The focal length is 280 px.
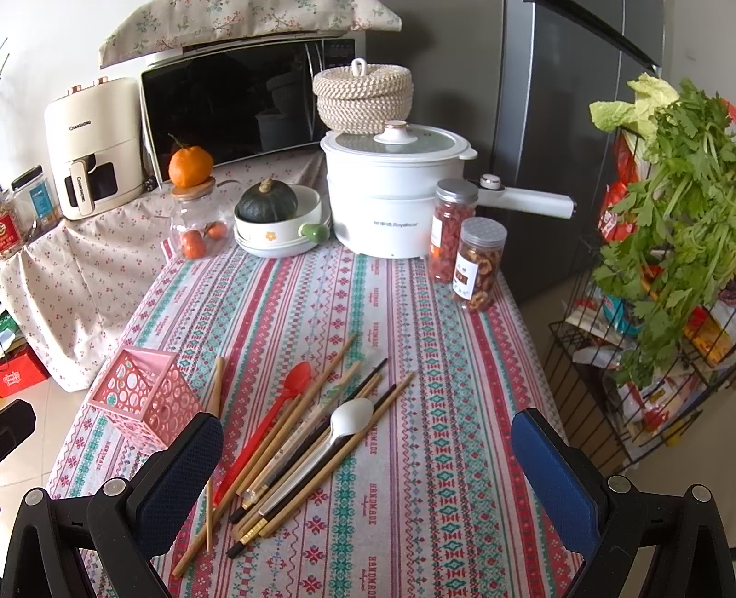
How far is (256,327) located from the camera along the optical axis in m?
0.444

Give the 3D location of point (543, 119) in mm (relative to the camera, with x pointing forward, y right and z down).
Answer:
(543, 358, -389)

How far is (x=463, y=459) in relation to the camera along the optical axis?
30.0 cm

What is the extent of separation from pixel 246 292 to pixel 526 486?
1.492 feet

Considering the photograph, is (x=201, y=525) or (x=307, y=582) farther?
(x=201, y=525)

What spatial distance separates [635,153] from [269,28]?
66.3cm

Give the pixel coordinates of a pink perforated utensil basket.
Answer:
(145,396)

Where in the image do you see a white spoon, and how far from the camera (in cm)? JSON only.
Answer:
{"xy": [343, 426], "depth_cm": 31.7}

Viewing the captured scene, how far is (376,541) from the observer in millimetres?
241

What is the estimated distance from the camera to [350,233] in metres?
0.541

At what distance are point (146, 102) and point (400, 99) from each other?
1.576 ft

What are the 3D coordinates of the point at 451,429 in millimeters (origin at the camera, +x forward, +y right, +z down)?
(329, 86, 124)

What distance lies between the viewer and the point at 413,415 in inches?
13.47

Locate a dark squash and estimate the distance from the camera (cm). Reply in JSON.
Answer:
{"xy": [276, 216], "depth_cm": 52.4}

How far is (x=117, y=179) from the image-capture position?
0.550 m

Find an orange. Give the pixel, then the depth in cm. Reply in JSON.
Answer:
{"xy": [191, 167], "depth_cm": 48.6}

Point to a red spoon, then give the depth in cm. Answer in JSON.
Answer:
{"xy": [276, 410], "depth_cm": 34.0}

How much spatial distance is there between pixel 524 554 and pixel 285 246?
52.3cm

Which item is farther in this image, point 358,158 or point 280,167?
point 280,167

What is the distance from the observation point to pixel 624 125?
0.887ft

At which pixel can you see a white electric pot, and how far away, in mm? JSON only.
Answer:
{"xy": [391, 193], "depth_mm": 460}

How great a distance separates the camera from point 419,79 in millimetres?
717
